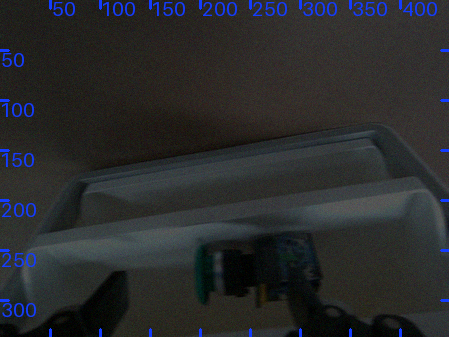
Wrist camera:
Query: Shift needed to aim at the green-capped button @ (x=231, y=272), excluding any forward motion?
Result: right 1.3 centimetres / up 0.1 centimetres
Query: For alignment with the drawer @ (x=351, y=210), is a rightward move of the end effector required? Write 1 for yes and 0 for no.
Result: 1
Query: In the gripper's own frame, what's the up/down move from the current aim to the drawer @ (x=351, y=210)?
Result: up 3.9 centimetres
